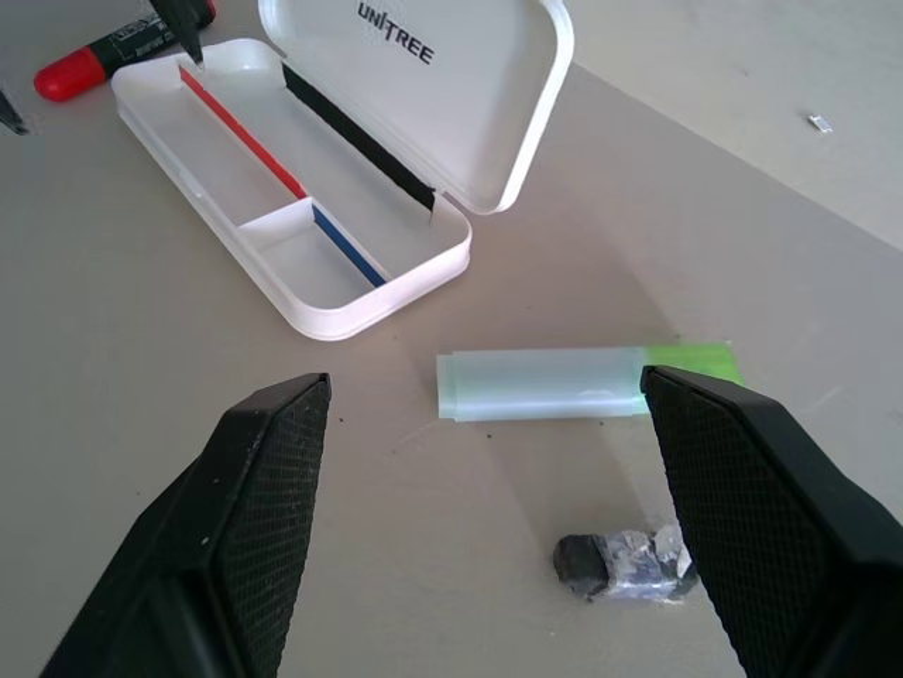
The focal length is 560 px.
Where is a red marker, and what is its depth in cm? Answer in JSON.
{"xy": [86, 65], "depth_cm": 28.3}
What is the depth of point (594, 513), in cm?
18.1
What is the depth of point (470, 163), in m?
0.221
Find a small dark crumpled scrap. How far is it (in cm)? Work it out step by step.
Location: (628, 557)
Edges: (621, 531), (628, 597)
Apparent size = √((628 − 621)² + (597 − 531)²) = 66 px
Physical size ≈ 1.8 cm
Depth = focal length × physical size / apparent size = 560 × 1.8 / 66 = 15.3 cm
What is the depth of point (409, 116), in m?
0.238
